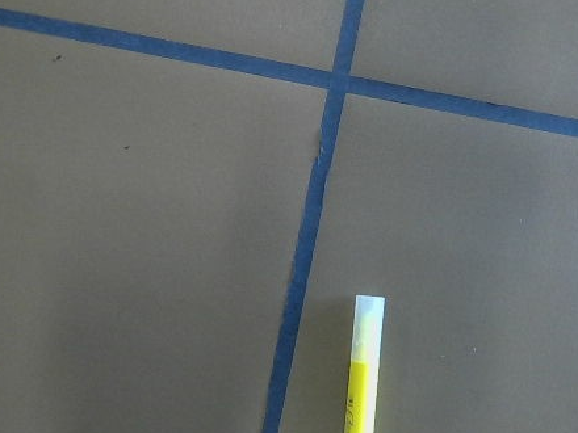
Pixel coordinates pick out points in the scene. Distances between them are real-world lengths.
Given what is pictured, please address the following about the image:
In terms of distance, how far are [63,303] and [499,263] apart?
24.4 centimetres

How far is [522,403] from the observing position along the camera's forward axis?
1.074ft

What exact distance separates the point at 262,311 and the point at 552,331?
163 mm

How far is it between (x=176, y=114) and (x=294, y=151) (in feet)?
0.231

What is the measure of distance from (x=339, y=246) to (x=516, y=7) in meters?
0.174

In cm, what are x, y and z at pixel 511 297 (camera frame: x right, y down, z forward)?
(12.5, 4.5, 33.4)

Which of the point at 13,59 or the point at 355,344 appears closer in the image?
the point at 355,344

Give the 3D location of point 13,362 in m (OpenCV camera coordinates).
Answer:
(-0.151, 0.081, 0.340)

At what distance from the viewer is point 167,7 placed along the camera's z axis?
1.177 ft

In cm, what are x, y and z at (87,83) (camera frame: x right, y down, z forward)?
(-11.4, -7.6, 35.5)

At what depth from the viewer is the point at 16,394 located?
33.8 centimetres

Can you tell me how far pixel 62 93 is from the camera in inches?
13.98

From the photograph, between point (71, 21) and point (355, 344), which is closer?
point (355, 344)

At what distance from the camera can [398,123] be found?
347mm

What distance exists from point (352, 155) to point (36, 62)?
7.41 inches

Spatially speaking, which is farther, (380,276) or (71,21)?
(71,21)

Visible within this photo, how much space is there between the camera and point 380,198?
34.2 centimetres

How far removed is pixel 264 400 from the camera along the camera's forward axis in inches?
13.10

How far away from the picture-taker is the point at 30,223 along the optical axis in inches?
13.69

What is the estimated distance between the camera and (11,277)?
0.345 metres

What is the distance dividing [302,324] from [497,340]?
109mm
